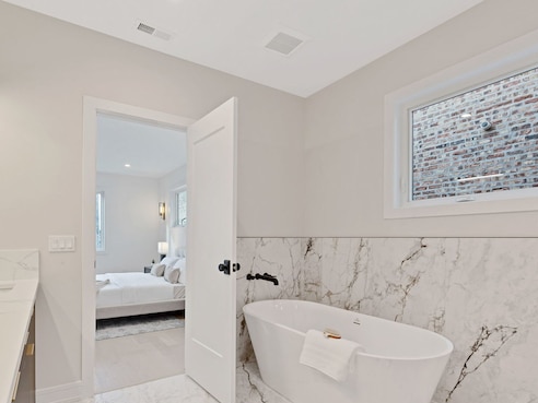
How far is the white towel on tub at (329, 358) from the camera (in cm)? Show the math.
Edges: (302, 346), (351, 364)
Actual size ≈ 30.0 cm
Size in the image = √((351 - 302)² + (364 - 346)²) = 52 px
Focal length ≈ 330 px
Distance = focal length · actual size / size in the image = 330 · 30.0 / 52 = 190.4 cm
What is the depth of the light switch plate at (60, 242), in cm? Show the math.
Edges: (48, 243), (75, 243)
Actual size ≈ 18.7 cm
Size in the image = 75 - 48 = 27 px
Distance = focal length · actual size / size in the image = 330 · 18.7 / 27 = 228.6 cm
